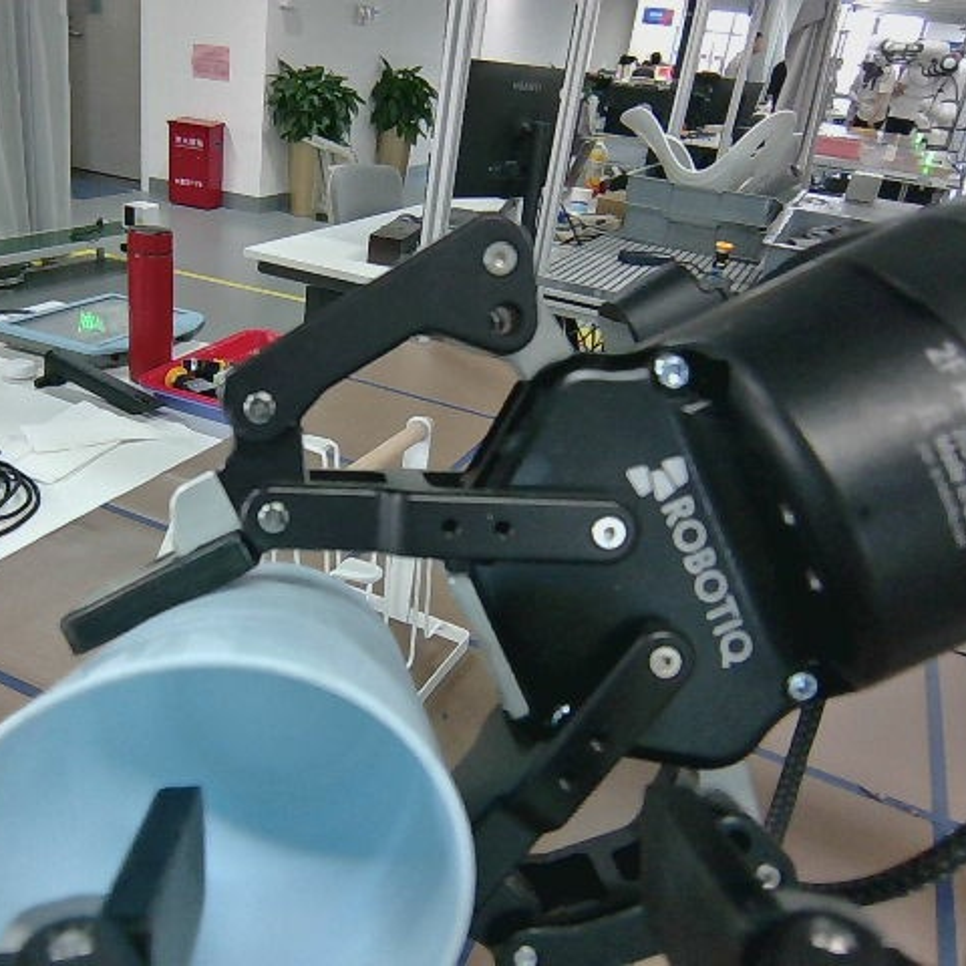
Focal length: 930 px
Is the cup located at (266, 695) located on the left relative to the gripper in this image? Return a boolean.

True

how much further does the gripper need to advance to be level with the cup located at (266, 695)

Roughly 3.6 centimeters

